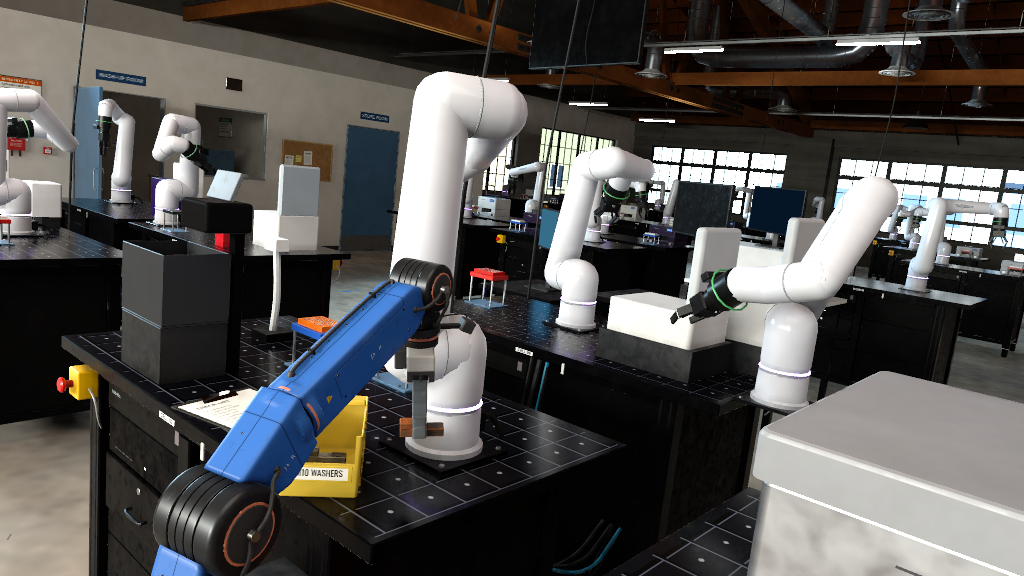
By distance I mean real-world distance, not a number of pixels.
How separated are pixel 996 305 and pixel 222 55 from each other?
35.116 feet

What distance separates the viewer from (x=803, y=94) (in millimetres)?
19907

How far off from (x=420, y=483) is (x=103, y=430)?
122.2 centimetres

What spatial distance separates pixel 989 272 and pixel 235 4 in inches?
468.39

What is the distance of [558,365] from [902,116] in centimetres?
1676.9

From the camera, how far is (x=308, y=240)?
462.8 cm

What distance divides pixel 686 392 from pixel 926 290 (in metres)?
4.671

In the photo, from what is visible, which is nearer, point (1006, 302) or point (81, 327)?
point (81, 327)

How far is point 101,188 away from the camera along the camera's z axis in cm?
827.7

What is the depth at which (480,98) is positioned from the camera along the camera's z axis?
146.6 centimetres

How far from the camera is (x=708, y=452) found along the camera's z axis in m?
2.665

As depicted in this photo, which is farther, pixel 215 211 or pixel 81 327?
pixel 81 327

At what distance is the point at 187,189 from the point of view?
5.154 m

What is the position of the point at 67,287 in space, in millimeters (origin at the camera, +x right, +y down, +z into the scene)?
(-2260, -3, 3670)

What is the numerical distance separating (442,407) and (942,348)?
5.675m

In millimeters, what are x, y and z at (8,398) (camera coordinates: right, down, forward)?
(-2487, 546, 3566)

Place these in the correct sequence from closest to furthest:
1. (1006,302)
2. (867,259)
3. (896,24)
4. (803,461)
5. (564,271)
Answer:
(803,461) < (564,271) < (1006,302) < (896,24) < (867,259)

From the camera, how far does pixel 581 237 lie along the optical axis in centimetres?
311.2

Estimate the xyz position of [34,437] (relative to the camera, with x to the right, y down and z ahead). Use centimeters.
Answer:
(-251.2, 78.6, 379.7)

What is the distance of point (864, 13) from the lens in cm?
1269.6

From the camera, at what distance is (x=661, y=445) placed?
7.829 feet

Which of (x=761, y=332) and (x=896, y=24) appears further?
(x=896, y=24)

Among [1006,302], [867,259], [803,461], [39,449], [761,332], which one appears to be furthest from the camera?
[867,259]
